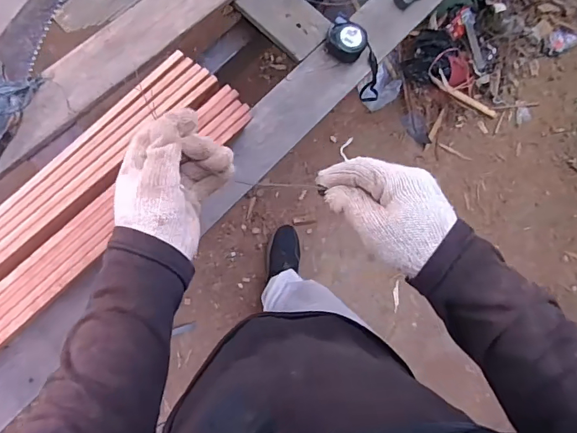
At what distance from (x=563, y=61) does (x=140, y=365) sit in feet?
6.216

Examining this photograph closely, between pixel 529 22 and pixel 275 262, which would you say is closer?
pixel 275 262

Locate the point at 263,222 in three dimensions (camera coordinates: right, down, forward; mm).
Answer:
(-85, 17, 1413)

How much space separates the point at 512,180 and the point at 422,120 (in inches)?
13.99

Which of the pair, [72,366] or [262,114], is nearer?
[72,366]

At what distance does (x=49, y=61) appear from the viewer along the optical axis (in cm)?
63.0

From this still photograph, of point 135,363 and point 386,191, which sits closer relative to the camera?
point 135,363

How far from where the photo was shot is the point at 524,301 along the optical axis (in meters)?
0.363

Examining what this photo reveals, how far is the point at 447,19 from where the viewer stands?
4.985 ft

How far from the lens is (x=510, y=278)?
0.379 meters

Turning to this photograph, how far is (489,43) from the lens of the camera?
5.074 ft

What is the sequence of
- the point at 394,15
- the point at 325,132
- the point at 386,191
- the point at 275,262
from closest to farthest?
the point at 386,191
the point at 394,15
the point at 275,262
the point at 325,132

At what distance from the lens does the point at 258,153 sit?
2.197 feet

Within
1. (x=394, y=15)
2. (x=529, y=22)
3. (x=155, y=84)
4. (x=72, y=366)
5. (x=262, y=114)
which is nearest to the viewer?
(x=72, y=366)

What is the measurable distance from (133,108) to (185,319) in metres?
0.882

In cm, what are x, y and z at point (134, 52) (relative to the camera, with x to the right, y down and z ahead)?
(-24.1, -25.7, 65.1)

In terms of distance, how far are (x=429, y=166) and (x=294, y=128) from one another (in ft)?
3.083

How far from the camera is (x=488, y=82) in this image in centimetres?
155.6

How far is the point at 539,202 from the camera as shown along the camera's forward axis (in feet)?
4.987

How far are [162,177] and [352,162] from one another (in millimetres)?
172

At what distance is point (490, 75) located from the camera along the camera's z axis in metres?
1.569

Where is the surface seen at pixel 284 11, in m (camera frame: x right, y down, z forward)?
(-0.008, -0.352, 0.727)

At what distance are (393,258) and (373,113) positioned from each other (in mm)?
1187
